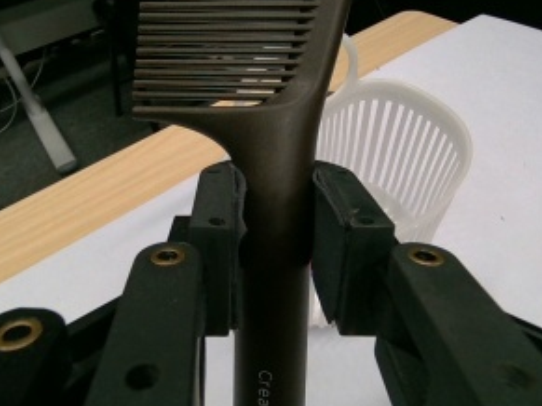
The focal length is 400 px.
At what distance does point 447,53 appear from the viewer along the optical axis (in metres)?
0.450

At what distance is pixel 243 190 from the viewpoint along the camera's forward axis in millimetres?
96

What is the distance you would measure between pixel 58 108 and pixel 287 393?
1654 millimetres

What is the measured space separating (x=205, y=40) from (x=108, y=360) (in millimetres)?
76

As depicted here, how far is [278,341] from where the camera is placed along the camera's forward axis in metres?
0.103

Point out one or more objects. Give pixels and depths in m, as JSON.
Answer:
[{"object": "dark brown comb", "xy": [261, 84], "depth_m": 0.098}]

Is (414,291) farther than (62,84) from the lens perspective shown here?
No

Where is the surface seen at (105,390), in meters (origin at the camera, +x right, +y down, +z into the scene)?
(-0.020, 0.022, 0.047)

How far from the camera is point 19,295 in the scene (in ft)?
0.855

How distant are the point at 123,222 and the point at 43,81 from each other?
1.653 meters

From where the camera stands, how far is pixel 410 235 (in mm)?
180

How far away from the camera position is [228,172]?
0.326 ft

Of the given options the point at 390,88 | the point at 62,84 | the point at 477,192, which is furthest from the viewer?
the point at 62,84

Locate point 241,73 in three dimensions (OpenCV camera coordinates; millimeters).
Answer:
(-7, -32, 98)

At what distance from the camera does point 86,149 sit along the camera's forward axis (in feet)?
4.338

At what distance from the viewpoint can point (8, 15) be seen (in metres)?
1.211

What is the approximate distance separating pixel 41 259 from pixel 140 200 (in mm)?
90

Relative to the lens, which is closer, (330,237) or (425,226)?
(330,237)
